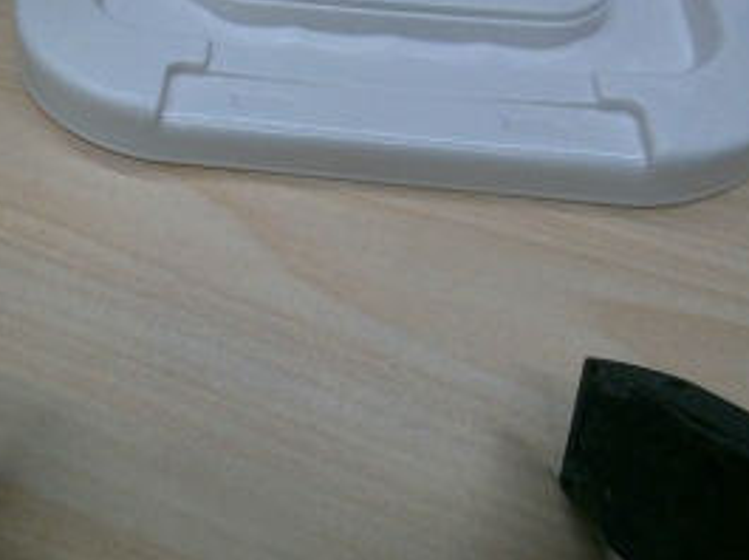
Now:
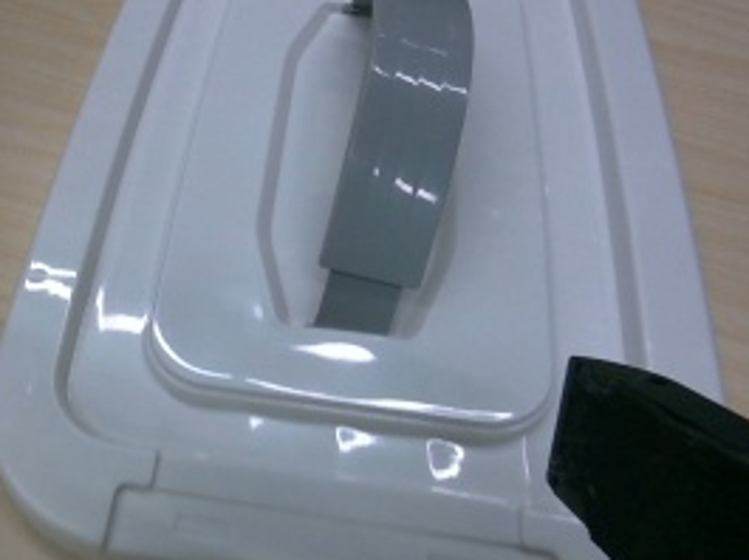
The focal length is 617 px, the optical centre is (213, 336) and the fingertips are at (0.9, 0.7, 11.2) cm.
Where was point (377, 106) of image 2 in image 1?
out of view
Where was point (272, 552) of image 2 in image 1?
[342, 117]
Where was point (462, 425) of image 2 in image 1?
[524, 19]
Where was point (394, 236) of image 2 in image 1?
out of view
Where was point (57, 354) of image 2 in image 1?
out of view
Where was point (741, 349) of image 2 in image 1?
out of view
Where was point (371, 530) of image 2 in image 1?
[443, 96]
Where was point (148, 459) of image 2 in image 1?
[200, 45]
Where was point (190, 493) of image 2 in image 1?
[248, 75]
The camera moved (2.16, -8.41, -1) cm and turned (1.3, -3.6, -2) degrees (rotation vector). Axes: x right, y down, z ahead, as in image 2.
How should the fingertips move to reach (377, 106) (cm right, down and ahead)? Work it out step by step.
In image 1: out of view, so can't triangulate
Depth by eye ≈ 14.0 cm
Right of the camera = (x - centre x) · depth / focal length = (377 - 213) · 14.0 / 617 = 3.7 cm
Down from the camera = (y - centre y) · depth / focal length = (106 - 336) · 14.0 / 617 = -5.2 cm
Offset = (right, down, depth) - fingertips = (3.7, -5.2, 14.0) - (0.9, 0.7, 11.2) = (2.8, -5.9, 2.8) cm
Between the fingers? no
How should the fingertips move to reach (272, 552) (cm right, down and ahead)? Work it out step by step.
In image 1: (342, 117)
Lens distortion: small
With the camera's turn undone = (342, 117) rotated by (-1.3, 3.6, 2) degrees = (389, 135)
Parallax in y = 135 - 552 = -417 px
Pixels from centre = 135 - 336 = -201 px
Depth = (focal length · move down - pixels from centre · move ahead) / parallax = (617 · (-8.41) - (-201) · (-1)) / (-417) = (-5188.97 - 201) / (-417) = -5389.97 / (-417) = 12.9 cm
Right of the camera = (x - centre x) · depth / focal length = (272 - 213) · 12.9 / 617 = 1.2 cm
Down from the camera = (y - centre y) · depth / focal length = (552 - 336) · 12.9 / 617 = 4.5 cm
Offset = (right, down, depth) - fingertips = (1.2, 4.5, 12.9) - (0.9, 0.7, 11.2) = (0.3, 3.8, 1.7) cm
Between the fingers? no
